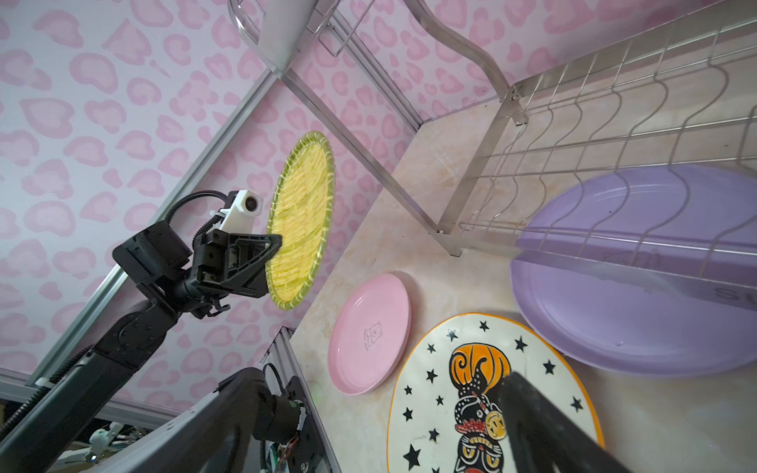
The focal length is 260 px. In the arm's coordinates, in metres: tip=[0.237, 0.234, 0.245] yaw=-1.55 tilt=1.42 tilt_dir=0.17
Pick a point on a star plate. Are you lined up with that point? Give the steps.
Star plate: at (491, 393)
Spot straight below the gripper: below the image
Error right in the image ≈ -0.050 m
Error up in the image ≈ 0.077 m
Image right, in the arm's axes = (cos(yaw), sin(yaw)) = (cos(-1.55), sin(-1.55)) = (0.021, -1.000)
Image up, in the arm's axes = (-sin(yaw), cos(yaw)) = (1.000, 0.021)
Move = error right · image right + error up · image up = -0.050 · (0.021, -1.000) + 0.077 · (1.000, 0.021) = (0.076, 0.052) m
Target = tip + move = (0.237, 0.234) + (0.076, 0.052) = (0.313, 0.286) m
Distance to move = √(0.076² + 0.052²) = 0.092 m
Lined up (within 0.02 m)? 0.092 ≥ 0.02, so no
